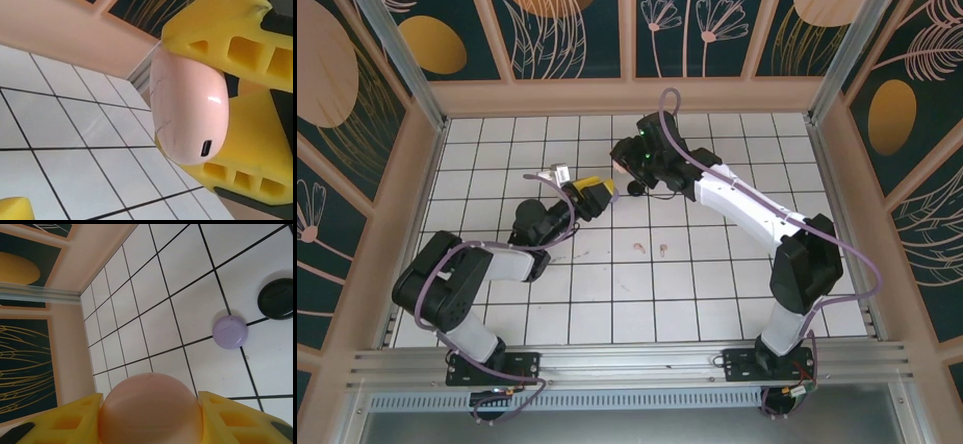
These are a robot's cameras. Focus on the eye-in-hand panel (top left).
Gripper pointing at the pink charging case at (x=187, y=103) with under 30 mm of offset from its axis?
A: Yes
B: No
A

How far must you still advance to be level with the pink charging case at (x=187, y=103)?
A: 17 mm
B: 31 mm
B

